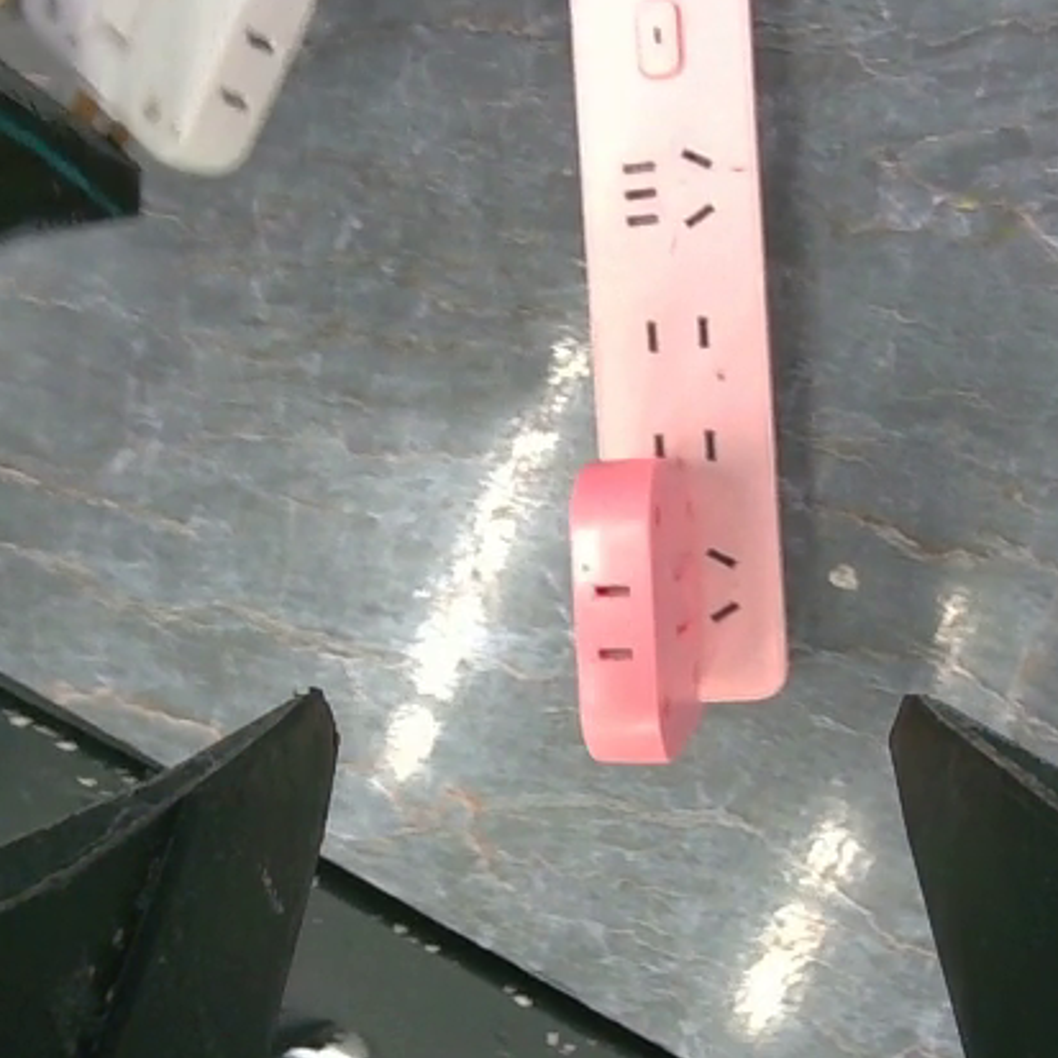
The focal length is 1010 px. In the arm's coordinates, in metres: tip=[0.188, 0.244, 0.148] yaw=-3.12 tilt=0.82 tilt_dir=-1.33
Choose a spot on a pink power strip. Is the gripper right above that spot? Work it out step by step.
Pink power strip: pixel (677, 275)
Going straight down, the gripper lands at: (685, 659)
Error right in the picture ≈ -0.008 m
Error up in the picture ≈ 0.089 m
Picture right, in the arm's axes = (cos(yaw), sin(yaw)) = (cos(-3.12), sin(-3.12)) = (-1.000, -0.022)
Picture up, in the arm's axes = (-sin(yaw), cos(yaw)) = (0.022, -1.000)
Move = error right × picture right + error up × picture up = -0.008 × (-1.000, -0.022) + 0.089 × (0.022, -1.000) = (0.010, -0.089) m
Target = tip + move = (0.188, 0.244) + (0.010, -0.089) = (0.198, 0.155) m
Distance to move = √(0.010² + (-0.089)²) = 0.090 m
Lined up (within 0.02 m)? 0.090 ≥ 0.02, so no
